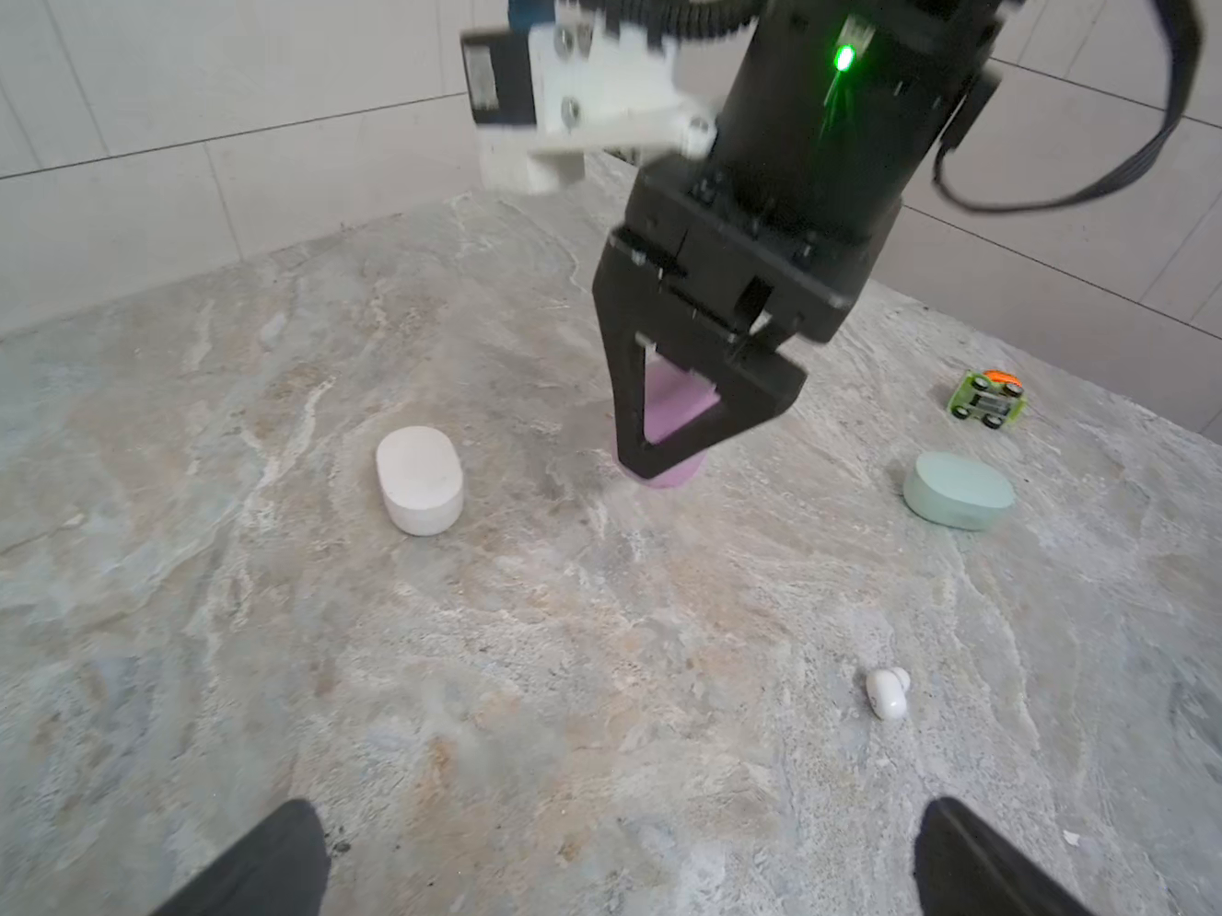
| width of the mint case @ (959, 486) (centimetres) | 6.1 |
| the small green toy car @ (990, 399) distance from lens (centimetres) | 44.6 |
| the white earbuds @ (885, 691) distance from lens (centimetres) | 27.6 |
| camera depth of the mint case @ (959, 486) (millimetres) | 364 |
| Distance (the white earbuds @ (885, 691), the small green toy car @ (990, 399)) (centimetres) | 26.5 |
